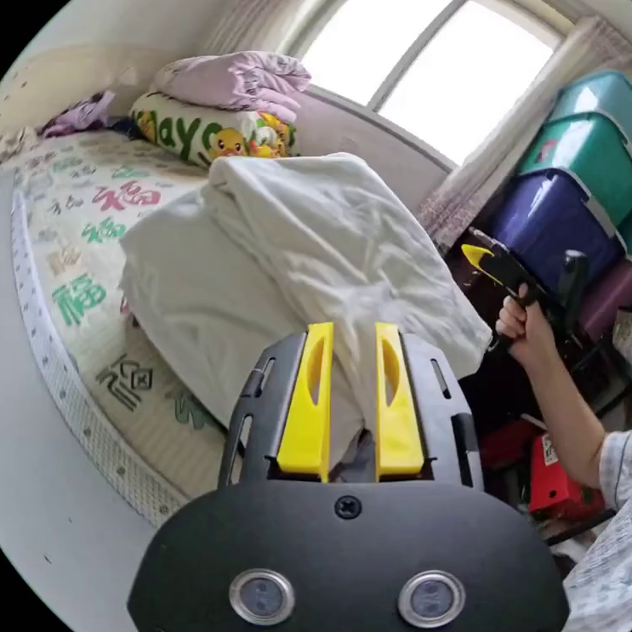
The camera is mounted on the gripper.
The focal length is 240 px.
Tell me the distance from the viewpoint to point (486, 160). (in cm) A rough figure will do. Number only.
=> 86
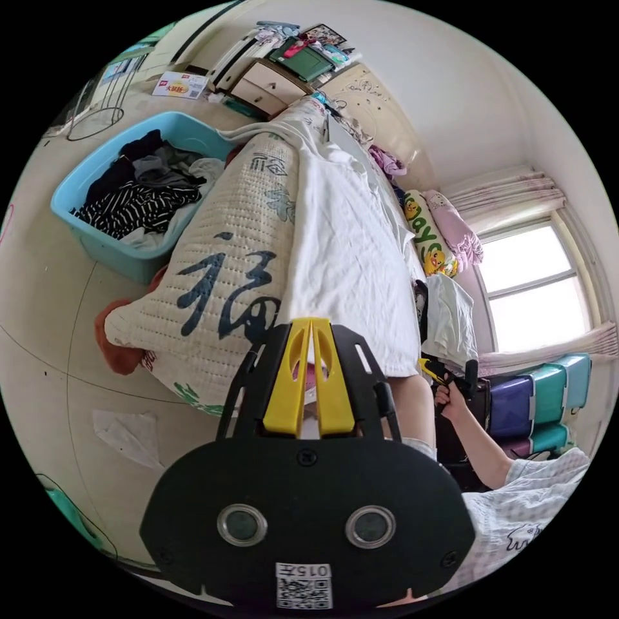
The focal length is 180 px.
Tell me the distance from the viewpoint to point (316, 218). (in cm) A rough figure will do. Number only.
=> 28
